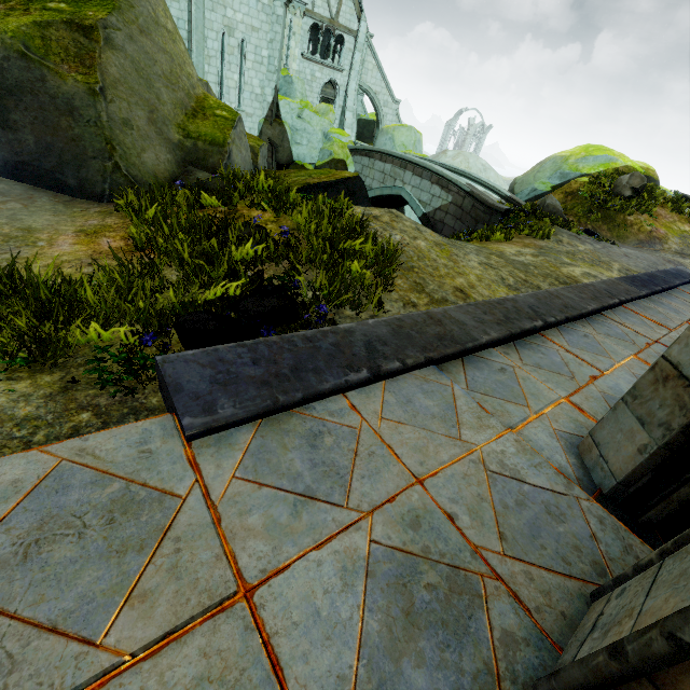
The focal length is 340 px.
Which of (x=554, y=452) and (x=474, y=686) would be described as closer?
(x=474, y=686)

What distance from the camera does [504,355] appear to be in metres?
3.79

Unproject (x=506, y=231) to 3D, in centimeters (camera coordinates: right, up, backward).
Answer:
(489, 345, -1047)

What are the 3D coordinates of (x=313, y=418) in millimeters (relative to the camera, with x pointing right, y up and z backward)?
(-214, -496, -2316)

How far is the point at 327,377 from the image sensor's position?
8.40 feet

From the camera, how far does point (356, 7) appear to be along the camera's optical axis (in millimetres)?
22688

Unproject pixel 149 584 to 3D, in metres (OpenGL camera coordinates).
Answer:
(-0.78, -0.96, -1.38)

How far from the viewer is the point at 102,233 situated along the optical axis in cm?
453

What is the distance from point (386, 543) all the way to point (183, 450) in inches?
46.5

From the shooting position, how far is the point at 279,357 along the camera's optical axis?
262cm

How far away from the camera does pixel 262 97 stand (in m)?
19.0

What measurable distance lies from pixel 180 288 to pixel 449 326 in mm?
2782

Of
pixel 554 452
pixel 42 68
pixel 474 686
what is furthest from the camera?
pixel 42 68

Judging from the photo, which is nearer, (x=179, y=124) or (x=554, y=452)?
(x=554, y=452)

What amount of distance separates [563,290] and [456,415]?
4527mm

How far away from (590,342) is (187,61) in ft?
33.2

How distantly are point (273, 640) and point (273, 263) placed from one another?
12.4 ft

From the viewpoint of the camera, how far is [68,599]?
128cm

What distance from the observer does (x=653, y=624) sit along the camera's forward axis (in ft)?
3.43

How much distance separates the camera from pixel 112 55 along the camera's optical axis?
5938mm

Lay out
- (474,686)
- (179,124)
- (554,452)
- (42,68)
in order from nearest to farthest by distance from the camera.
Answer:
(474,686), (554,452), (42,68), (179,124)

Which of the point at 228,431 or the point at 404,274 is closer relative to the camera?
the point at 228,431

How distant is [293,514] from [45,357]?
2.06m
